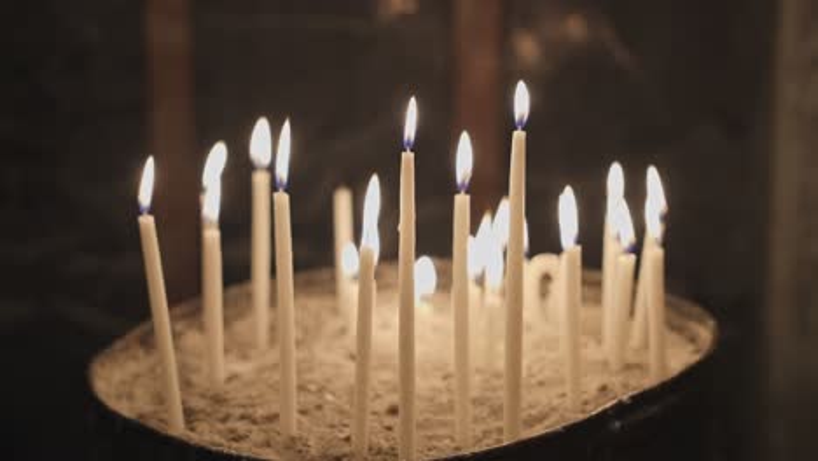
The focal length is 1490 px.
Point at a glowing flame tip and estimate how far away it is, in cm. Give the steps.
Location: (568, 219)
Endpoints: (567, 185), (567, 248)
Size in the image = 248 − 185 = 63 px
Physical size ≈ 3.8 cm
Distance = focal length × physical size ÷ size in the image = 1490 × 3.8 ÷ 63 = 89.9 cm
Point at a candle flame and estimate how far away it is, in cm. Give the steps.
Location: (371, 217)
Endpoints: (373, 175), (376, 259)
Size in the image = √((376 − 373)² + (259 − 175)²) = 84 px
Physical size ≈ 4.5 cm
Distance = focal length × physical size ÷ size in the image = 1490 × 4.5 ÷ 84 = 79.8 cm
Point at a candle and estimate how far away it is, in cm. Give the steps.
Location: (514, 271)
Endpoints: (511, 439), (521, 82)
Size in the image = √((521 − 511)² + (439 − 82)²) = 357 px
Physical size ≈ 19.2 cm
Distance = focal length × physical size ÷ size in the image = 1490 × 19.2 ÷ 357 = 80.1 cm
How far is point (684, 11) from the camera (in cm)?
118.6
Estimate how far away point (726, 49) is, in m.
1.183
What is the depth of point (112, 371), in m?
0.915
